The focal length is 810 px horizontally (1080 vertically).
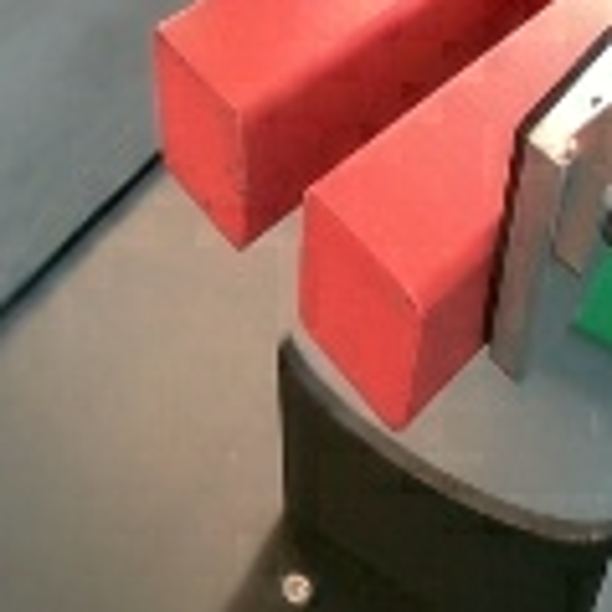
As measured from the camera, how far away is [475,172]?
0.131 m

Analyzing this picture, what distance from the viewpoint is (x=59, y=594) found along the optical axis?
1.022ft

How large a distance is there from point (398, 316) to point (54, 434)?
269mm

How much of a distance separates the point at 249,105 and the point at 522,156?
0.156 ft

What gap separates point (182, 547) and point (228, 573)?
2.1 cm

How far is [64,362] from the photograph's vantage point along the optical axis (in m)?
0.381

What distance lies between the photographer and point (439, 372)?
0.419ft

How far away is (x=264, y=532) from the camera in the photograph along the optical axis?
0.326 m

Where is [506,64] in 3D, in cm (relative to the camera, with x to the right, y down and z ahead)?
(3.7, -3.3, 14.5)

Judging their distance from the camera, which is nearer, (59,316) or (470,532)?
(470,532)

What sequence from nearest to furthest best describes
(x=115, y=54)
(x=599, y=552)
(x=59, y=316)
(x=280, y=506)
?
(x=599, y=552), (x=280, y=506), (x=59, y=316), (x=115, y=54)

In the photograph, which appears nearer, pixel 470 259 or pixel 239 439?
pixel 470 259

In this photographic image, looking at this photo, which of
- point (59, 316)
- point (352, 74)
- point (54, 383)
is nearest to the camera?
point (352, 74)

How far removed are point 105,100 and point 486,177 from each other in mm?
357

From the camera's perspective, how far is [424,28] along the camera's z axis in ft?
0.518

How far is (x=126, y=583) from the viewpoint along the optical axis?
1.028 ft

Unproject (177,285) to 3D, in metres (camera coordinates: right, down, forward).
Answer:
(-0.065, -0.008, 0.410)

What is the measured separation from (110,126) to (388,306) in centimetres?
35.6

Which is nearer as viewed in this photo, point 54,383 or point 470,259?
point 470,259

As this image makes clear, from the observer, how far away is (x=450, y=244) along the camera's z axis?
0.123m

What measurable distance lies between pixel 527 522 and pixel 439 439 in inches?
3.92

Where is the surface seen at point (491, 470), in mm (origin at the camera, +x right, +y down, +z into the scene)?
(80, 53, 342)

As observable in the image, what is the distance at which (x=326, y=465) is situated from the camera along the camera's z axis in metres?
0.294
